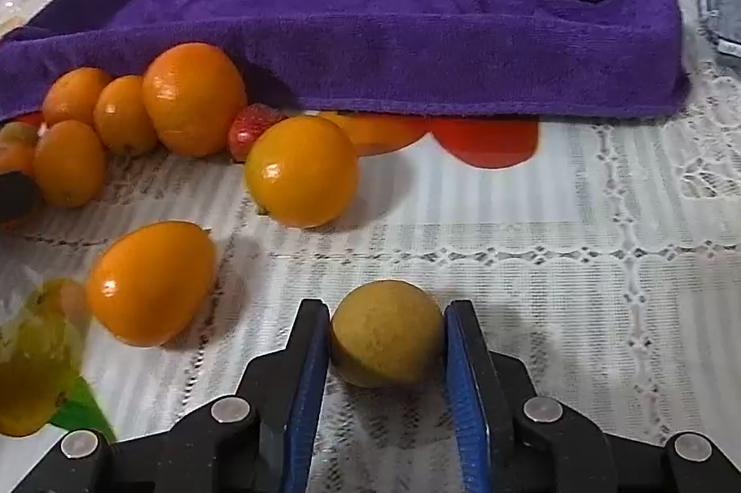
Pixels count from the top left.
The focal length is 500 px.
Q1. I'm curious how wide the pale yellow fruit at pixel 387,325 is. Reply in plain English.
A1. The span of the pale yellow fruit at pixel 387,325 from edge to edge is 24 millimeters.

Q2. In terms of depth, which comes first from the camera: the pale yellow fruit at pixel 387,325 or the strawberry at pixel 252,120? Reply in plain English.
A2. Between the pale yellow fruit at pixel 387,325 and the strawberry at pixel 252,120, the one closer to the camera is the pale yellow fruit.

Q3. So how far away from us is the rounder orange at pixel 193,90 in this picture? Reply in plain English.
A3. The rounder orange at pixel 193,90 sits 162 millimeters from the camera.

